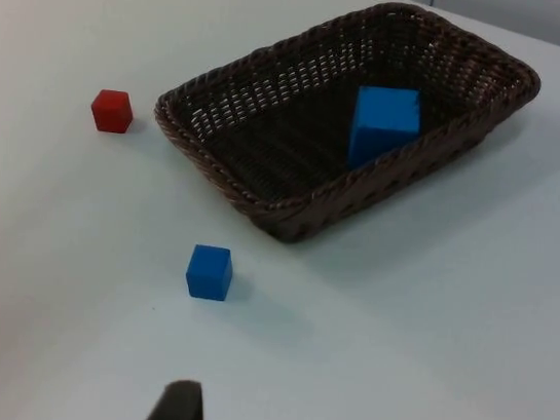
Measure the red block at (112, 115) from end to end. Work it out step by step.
True size: about 3.9 cm
Endpoints: (112, 90), (112, 131)
Size in the image = 131 - 90 = 41 px
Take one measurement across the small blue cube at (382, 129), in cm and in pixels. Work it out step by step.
True size: about 5.2 cm
Endpoints: (352, 127), (418, 132)
Size in the image = sqrt((418 - 352)^2 + (132 - 127)^2) = 66 px
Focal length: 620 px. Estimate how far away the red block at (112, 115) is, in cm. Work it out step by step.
Depth = focal length * true size / size in the image = 620 * 3.9 / 41 = 59.0 cm
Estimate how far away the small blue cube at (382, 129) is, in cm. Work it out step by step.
Depth = focal length * true size / size in the image = 620 * 5.2 / 66 = 48.8 cm
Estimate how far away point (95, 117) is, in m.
0.616
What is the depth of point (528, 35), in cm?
72.4
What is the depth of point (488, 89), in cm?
56.9
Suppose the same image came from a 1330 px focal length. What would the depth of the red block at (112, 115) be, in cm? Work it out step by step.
Depth = focal length * true size / size in the image = 1330 * 3.9 / 41 = 126.5 cm
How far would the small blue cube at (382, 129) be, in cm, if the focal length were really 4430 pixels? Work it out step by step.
Depth = focal length * true size / size in the image = 4430 * 5.2 / 66 = 349.0 cm
